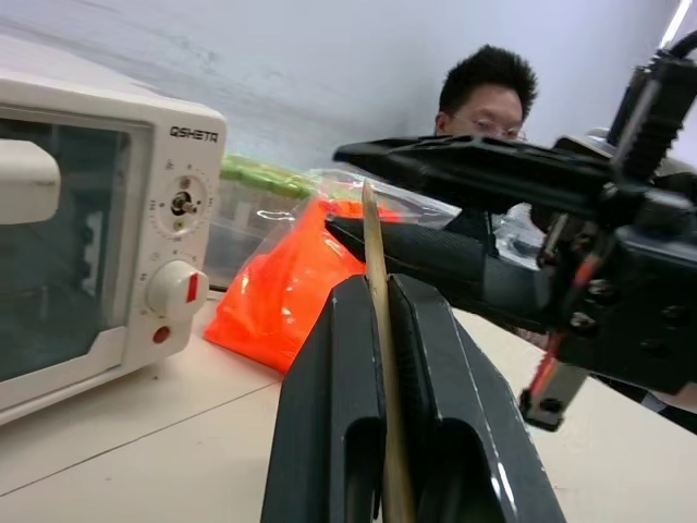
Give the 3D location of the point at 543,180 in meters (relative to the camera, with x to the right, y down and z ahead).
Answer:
(0.058, -0.025, 0.125)

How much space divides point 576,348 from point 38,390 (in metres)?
0.25

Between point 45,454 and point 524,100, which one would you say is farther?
point 524,100

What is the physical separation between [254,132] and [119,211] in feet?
1.68

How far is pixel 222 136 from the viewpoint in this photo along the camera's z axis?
10.07 inches

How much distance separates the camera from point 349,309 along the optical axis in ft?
0.25

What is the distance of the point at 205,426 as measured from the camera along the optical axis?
0.955 ft

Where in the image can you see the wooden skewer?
(376,283)

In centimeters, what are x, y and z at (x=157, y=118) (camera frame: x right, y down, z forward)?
(-9.8, -7.7, 22.2)

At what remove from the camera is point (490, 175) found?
12.3 centimetres

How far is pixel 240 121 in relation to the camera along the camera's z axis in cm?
67.4

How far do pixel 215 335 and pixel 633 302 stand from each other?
327mm

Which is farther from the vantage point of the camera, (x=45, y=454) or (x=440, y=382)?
(x=45, y=454)

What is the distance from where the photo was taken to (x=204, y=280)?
10.65 inches

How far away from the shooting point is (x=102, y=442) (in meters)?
0.26

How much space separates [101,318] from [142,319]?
0.080ft

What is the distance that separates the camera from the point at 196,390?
0.32m

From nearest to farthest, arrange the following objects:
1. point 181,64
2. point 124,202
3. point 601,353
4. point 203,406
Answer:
1. point 601,353
2. point 124,202
3. point 203,406
4. point 181,64
